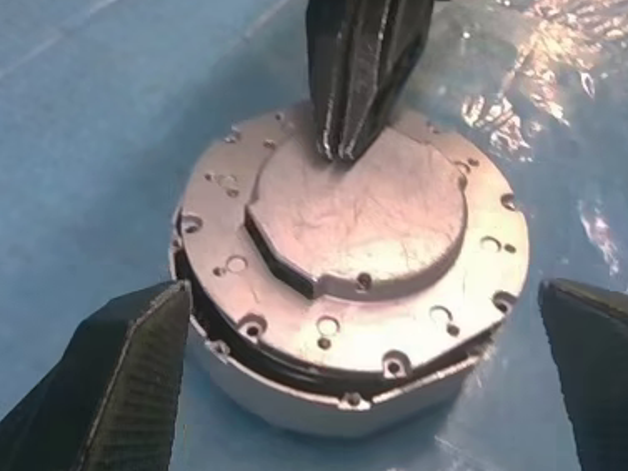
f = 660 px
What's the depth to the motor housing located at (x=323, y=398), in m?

0.151 m

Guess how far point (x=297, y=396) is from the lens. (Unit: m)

0.152 m

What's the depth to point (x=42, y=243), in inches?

8.5 in

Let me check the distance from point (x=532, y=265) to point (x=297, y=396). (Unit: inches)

4.3 in

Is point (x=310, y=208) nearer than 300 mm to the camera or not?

yes

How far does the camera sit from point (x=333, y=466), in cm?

17.8 cm

